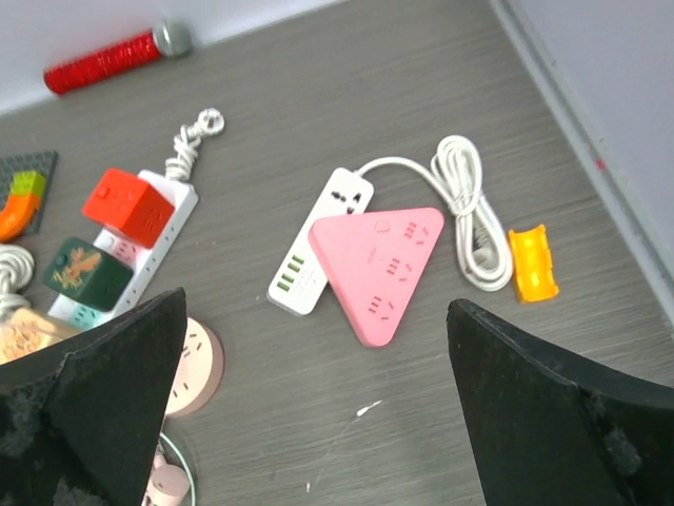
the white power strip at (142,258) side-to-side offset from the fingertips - Left by 202 millimeters.
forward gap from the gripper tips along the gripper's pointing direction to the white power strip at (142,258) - 240 millimeters.
